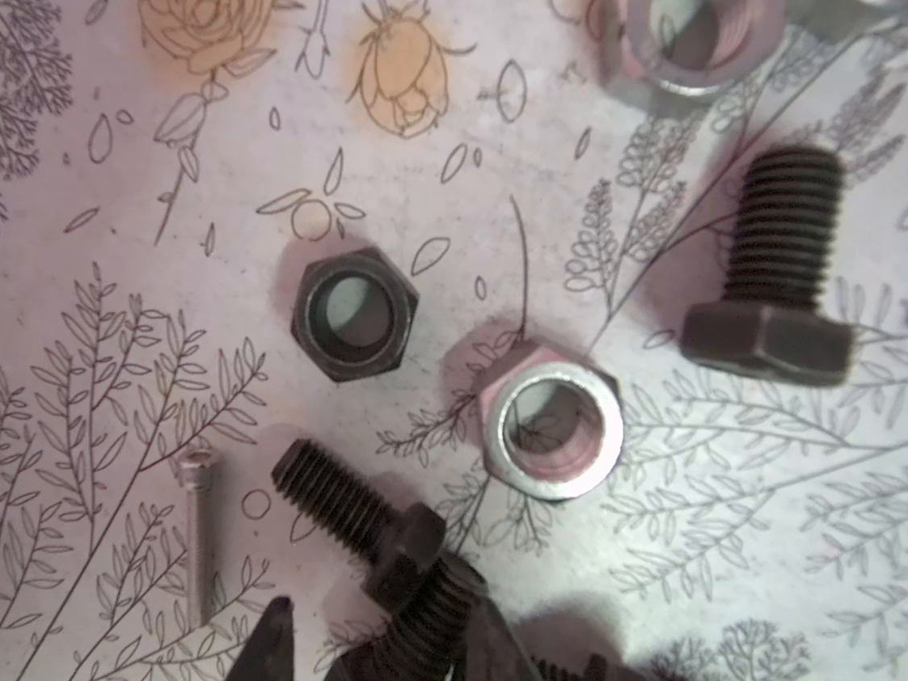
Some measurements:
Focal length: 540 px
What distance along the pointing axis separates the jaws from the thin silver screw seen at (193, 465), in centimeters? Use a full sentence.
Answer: To be level with the thin silver screw seen at (193, 465), the gripper must still advance 1.6 cm.
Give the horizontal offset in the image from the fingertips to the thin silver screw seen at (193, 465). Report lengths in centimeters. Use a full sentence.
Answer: With respect to the gripper tips, the lateral displacement of the thin silver screw seen at (193, 465) is 3.7 cm left.
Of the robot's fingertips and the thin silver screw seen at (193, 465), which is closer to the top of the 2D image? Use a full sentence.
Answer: The thin silver screw seen at (193, 465) is nearer the top of the 2D image than the robot's fingertips.
